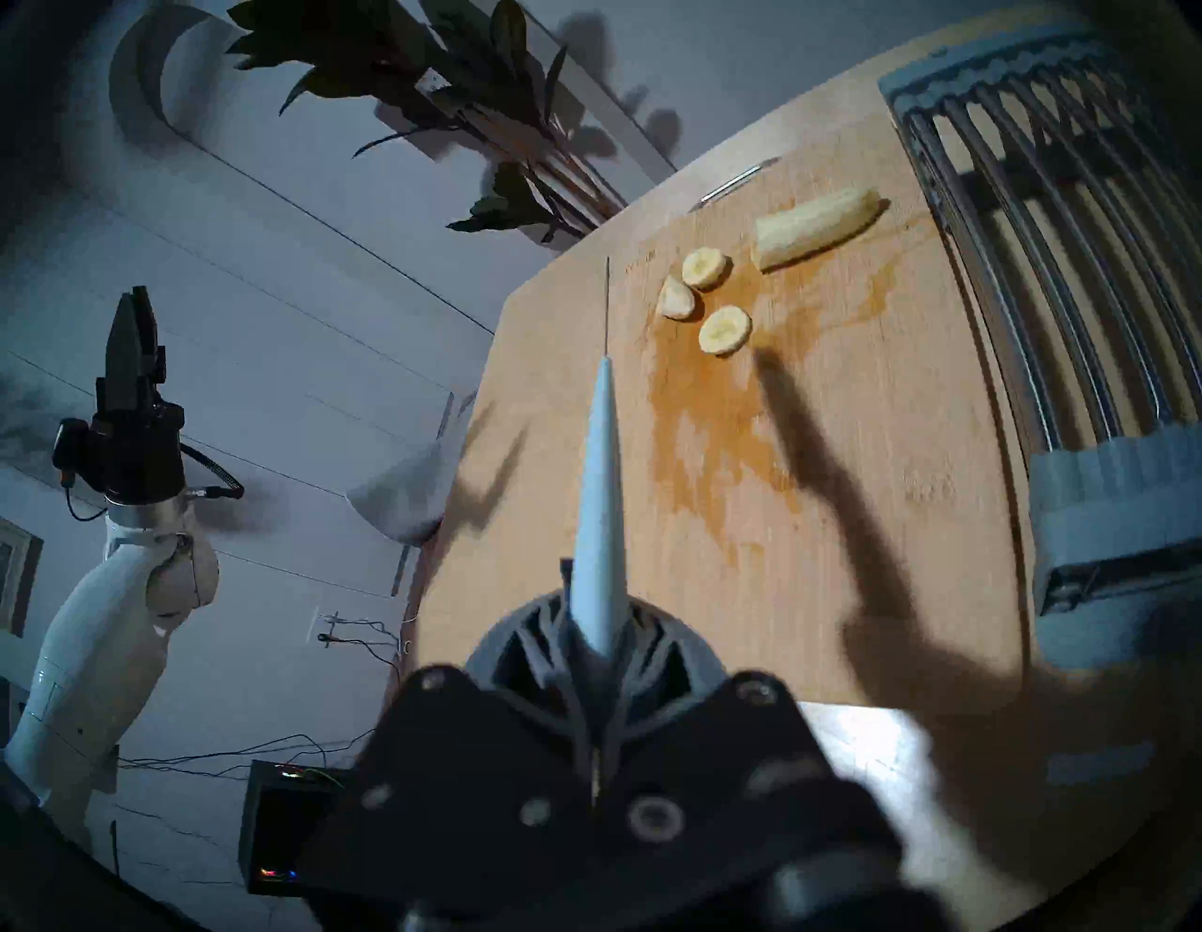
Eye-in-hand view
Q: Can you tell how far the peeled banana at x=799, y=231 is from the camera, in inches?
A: about 9.8 inches
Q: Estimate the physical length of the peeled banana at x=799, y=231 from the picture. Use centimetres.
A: about 7.6 centimetres
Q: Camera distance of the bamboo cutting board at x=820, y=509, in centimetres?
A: about 20.3 centimetres
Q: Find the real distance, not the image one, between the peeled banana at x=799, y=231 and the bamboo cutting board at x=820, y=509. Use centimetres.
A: about 16.3 centimetres
